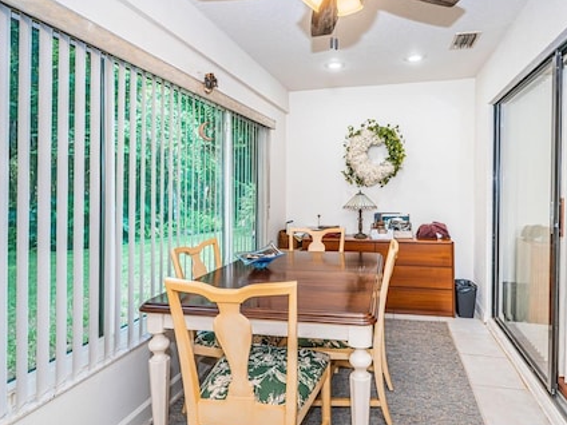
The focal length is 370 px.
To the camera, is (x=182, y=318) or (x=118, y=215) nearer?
(x=182, y=318)

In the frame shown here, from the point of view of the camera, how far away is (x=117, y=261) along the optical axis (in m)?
2.04

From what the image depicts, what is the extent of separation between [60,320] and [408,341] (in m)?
2.49

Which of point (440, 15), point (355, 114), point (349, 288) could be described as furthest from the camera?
point (355, 114)

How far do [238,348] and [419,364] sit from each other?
1.84 metres

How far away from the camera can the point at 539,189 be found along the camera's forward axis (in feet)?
7.53

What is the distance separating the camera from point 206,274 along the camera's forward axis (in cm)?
225

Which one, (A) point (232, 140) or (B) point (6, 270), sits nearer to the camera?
(B) point (6, 270)

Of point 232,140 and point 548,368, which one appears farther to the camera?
point 232,140

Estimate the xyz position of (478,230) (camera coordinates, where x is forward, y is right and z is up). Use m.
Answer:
(3.72, 2.04, -0.19)

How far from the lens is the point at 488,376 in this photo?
247 centimetres

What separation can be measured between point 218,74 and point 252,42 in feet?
1.39

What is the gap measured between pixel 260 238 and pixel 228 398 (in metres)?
2.46

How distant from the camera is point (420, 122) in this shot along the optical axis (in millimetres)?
4050

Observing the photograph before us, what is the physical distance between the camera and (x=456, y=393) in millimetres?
2272

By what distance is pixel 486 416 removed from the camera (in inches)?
80.4

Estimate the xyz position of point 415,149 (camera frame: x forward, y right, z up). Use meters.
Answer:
(4.09, 1.51, 0.73)

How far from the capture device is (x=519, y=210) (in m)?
2.72

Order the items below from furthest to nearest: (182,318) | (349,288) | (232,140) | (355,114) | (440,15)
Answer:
1. (355,114)
2. (232,140)
3. (440,15)
4. (349,288)
5. (182,318)

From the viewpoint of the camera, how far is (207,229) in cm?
294

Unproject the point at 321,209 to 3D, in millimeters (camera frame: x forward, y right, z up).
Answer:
(4499, 481, 47)

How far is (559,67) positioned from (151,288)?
266cm

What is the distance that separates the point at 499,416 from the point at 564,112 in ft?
5.77
